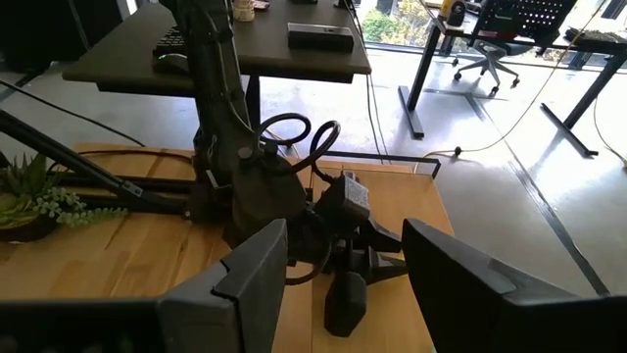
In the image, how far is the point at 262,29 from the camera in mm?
915

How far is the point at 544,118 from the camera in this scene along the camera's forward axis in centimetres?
279.7

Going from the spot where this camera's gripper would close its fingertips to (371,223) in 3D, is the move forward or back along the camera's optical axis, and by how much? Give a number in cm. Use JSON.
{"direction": "forward", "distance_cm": 25.1}

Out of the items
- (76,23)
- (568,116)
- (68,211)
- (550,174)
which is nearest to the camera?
(68,211)

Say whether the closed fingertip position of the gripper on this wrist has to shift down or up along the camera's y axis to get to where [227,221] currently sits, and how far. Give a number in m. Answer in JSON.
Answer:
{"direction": "down", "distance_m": 0.064}

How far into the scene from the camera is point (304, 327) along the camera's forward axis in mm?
466

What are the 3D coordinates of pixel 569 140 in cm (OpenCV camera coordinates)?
(204.6, -29.5, 257.6)

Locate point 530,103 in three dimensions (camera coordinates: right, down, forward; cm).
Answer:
(198.1, -69.0, 296.4)

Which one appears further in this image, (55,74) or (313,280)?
(55,74)

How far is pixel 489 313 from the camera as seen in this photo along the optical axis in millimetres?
62

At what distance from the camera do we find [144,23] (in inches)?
41.39

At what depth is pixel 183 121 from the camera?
2205 mm

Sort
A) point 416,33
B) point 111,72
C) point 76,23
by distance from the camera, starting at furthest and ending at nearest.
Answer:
point 416,33 > point 76,23 > point 111,72

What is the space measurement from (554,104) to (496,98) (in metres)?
0.550

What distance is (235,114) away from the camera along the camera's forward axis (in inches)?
13.58

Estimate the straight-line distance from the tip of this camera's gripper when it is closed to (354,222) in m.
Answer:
0.229

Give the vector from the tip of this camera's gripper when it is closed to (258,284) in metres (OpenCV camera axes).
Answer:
(-0.024, 0.005, -0.041)

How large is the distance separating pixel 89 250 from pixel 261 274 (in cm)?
58.5

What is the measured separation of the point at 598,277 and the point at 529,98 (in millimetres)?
1986

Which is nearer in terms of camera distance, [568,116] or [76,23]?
[76,23]

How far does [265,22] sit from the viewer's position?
96.3 cm

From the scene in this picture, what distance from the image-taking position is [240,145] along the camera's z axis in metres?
0.349

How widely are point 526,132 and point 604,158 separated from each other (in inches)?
22.64

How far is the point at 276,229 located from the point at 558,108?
363.7cm

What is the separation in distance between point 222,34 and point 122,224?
1.350 ft

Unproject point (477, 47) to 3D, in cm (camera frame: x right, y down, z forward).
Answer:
(156.4, -128.4, 313.1)
